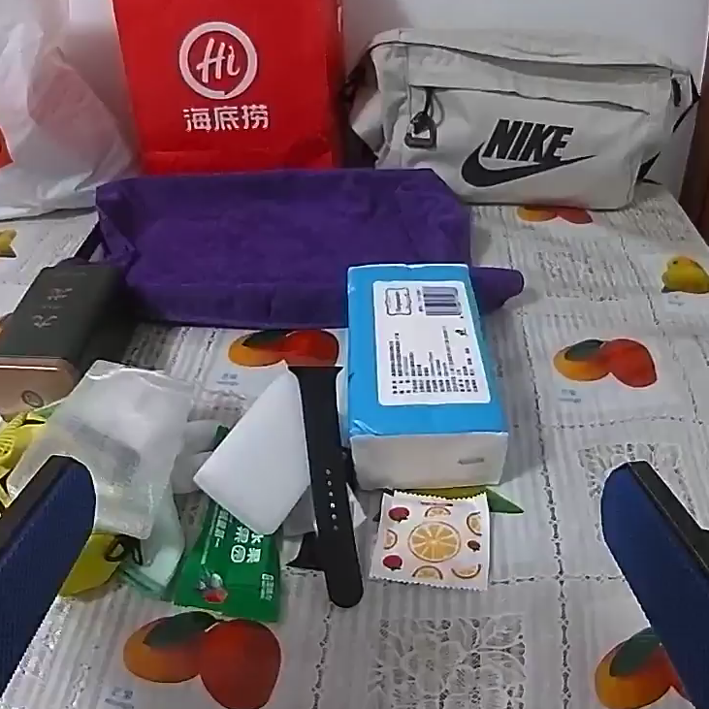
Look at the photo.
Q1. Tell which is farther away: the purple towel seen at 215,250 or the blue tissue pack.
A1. The purple towel.

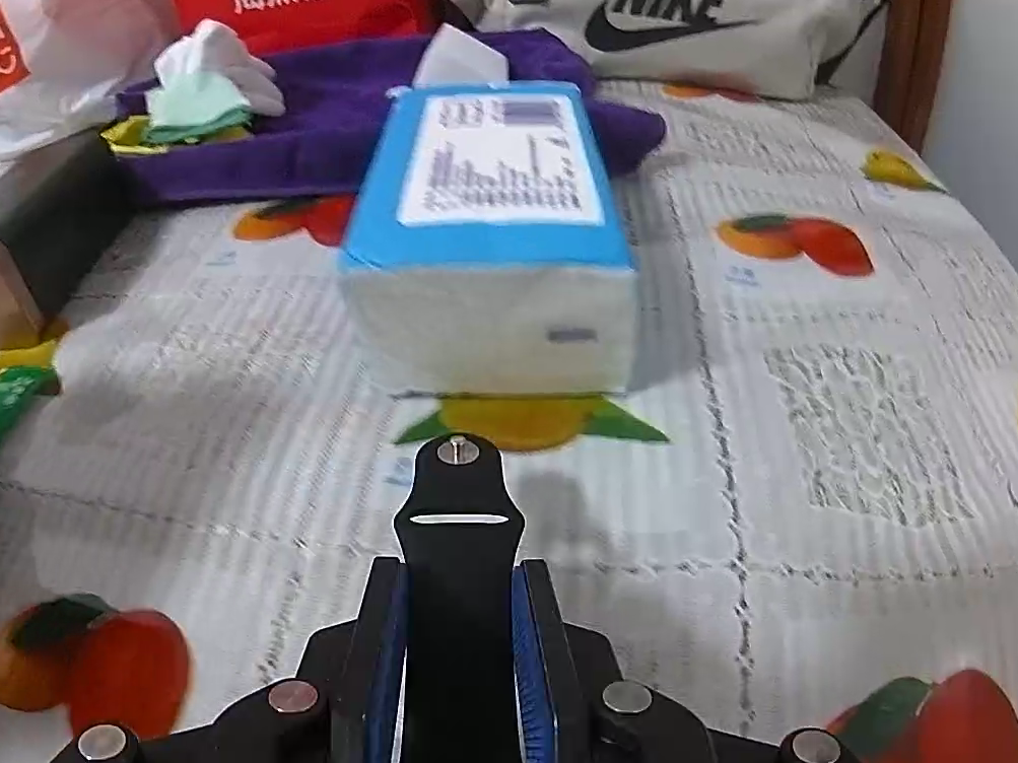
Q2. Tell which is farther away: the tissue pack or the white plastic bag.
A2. The white plastic bag.

